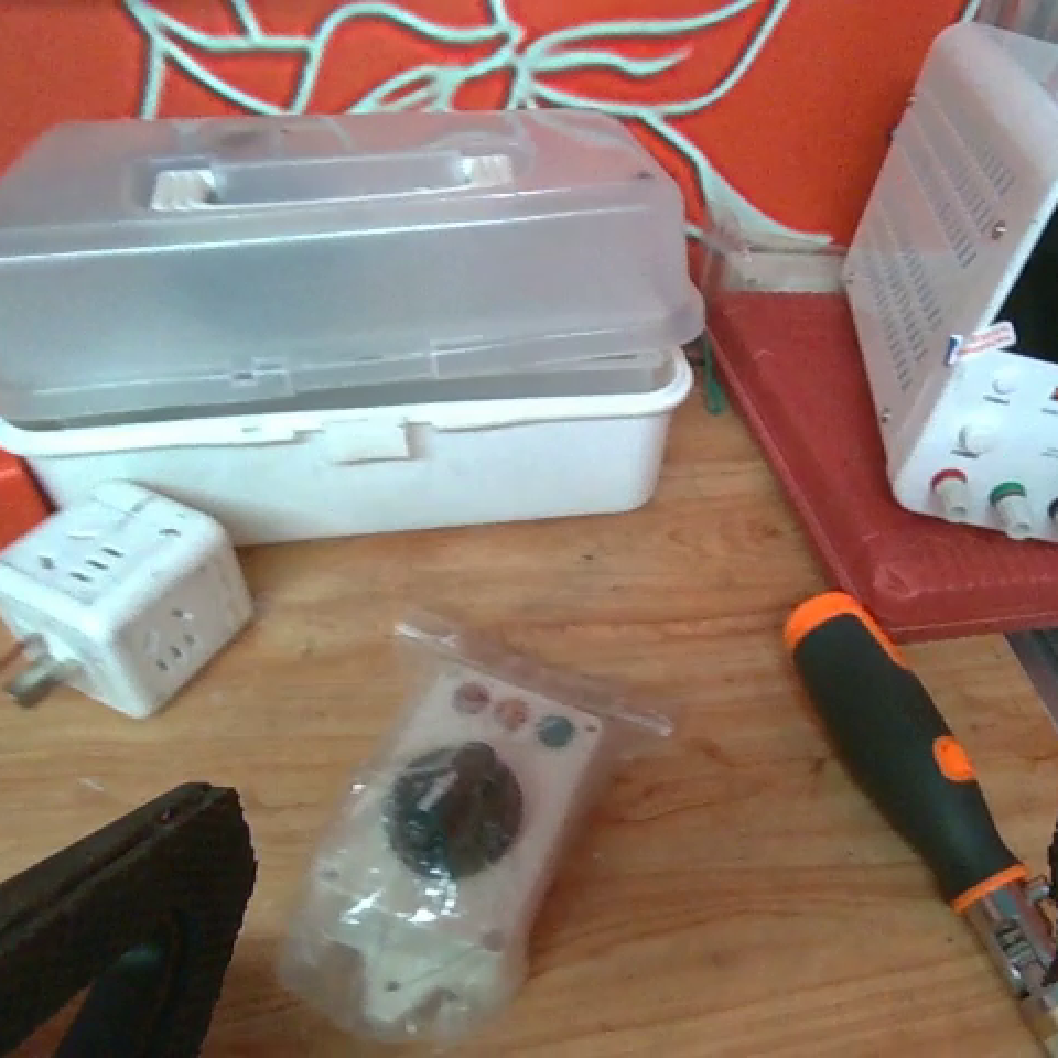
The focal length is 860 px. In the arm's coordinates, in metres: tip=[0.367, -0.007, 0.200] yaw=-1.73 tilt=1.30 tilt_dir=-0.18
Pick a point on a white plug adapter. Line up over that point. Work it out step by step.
White plug adapter: at (124, 594)
Spot straight below the gripper: below the picture
Gap right in the picture ≈ -0.162 m
Gap up in the picture ≈ 0.137 m
Picture right, in the arm's axes = (cos(yaw), sin(yaw)) = (cos(-1.73), sin(-1.73)) = (-0.159, -0.987)
Picture up, in the arm's axes = (-sin(yaw), cos(yaw)) = (0.987, -0.159)
Move = gap right × picture right + gap up × picture up = -0.162 × (-0.159, -0.987) + 0.137 × (0.987, -0.159) = (0.161, 0.138) m
Target = tip + move = (0.367, -0.007) + (0.161, 0.138) = (0.528, 0.131) m
Length of the move = √(0.161² + 0.138²) = 0.212 m
Lined up before the move (within 0.02 m)? 0.212 ≥ 0.02, so no
